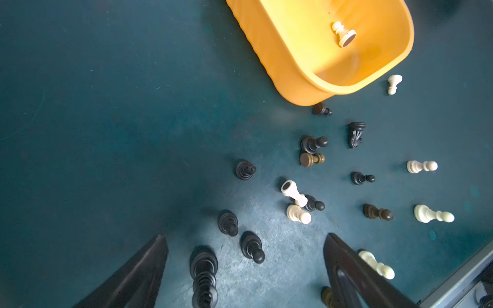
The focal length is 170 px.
Would the black pawn located at (358,176) be close enough for the gripper fingertips to reach if they can move at most 0.1 m in a straight line? No.
Looking at this wrist camera image, in which direction, left or right, would the dark pawn located at (372,213) have to be shifted to sit in line with the gripper? Left.
Looking at this image, if the gripper moves 0.1 m forward, will the fingertips travel beyond the dark pawn located at (372,213)? Yes.
